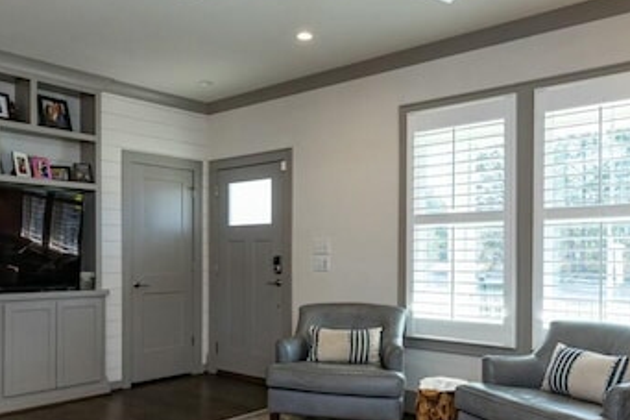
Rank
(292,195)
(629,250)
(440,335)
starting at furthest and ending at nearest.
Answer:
(292,195) > (440,335) > (629,250)

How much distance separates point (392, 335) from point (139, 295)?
2532mm

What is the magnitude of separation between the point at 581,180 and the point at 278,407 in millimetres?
2395

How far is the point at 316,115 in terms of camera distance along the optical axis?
5.32 m

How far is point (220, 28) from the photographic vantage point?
423 cm

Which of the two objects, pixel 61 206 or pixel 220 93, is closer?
pixel 61 206

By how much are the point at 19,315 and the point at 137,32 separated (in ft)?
7.65

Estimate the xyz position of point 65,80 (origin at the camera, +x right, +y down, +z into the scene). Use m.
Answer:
(-2.08, -1.06, 5.03)

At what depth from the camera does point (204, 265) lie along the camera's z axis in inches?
239

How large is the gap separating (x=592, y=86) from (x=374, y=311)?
205cm

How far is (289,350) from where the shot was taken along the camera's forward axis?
4.16 metres

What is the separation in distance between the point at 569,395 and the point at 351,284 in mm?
2120

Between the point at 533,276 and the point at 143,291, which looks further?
the point at 143,291

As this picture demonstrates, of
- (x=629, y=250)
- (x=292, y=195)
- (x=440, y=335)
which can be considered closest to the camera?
(x=629, y=250)

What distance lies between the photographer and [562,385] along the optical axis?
3157 millimetres

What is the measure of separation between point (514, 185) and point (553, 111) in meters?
0.51

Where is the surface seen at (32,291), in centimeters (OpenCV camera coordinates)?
(-229, 66, 466)

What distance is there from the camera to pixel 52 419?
4210 millimetres

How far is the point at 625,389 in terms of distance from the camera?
2620mm

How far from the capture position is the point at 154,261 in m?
5.60

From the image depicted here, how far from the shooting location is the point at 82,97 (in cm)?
536

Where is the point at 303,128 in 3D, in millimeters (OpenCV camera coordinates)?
(-106, -699, 5397)
